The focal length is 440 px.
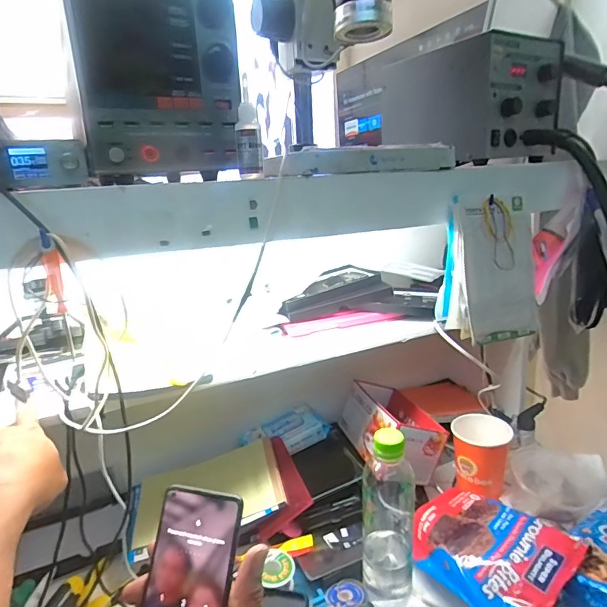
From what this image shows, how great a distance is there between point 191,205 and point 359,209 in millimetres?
186

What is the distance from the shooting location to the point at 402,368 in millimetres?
990

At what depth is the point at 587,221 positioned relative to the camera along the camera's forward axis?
582 mm

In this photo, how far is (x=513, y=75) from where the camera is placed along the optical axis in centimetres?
60.3

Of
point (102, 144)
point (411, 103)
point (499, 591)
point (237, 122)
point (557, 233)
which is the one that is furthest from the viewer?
point (411, 103)

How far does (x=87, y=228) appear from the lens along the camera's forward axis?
0.360 metres

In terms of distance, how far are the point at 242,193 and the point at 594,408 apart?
1.325 metres

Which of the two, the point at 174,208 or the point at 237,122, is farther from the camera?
the point at 237,122

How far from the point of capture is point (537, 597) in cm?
47.9

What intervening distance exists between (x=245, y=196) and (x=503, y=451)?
531 mm

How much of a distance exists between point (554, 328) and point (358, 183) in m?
0.946

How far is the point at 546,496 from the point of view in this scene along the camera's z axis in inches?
24.55

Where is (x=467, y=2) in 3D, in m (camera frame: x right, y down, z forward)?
(0.673, -1.238, 1.815)

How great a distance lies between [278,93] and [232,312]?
1.089 feet

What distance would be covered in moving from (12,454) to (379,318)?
1.635 feet

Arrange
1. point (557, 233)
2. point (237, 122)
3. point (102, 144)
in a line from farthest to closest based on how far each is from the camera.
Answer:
point (557, 233) → point (237, 122) → point (102, 144)

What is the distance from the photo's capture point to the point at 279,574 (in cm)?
54.0

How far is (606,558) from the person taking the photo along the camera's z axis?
503 mm

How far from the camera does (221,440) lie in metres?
0.761

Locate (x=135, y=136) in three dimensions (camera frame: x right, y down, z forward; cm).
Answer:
(-15.0, -15.0, 39.5)

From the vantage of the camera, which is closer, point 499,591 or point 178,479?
point 499,591

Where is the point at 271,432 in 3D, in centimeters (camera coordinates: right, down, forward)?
(-5.6, 22.4, 76.7)

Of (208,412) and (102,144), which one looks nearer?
(102,144)
